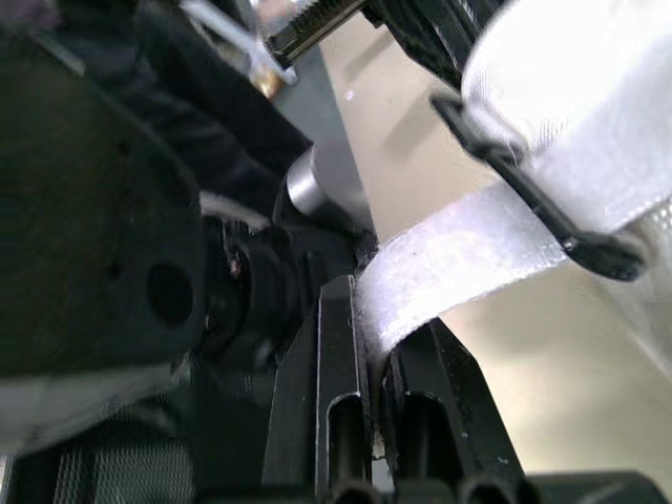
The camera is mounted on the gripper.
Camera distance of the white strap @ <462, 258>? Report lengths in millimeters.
Approximately 67 mm.
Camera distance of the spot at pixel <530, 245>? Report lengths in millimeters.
Approximately 63 mm.
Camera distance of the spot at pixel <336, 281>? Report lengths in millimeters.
Approximately 80 mm.
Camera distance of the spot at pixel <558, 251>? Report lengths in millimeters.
Approximately 61 mm.
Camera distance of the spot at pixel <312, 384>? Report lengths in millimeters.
Approximately 65 mm.
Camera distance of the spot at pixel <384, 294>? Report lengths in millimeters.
Approximately 72 mm.
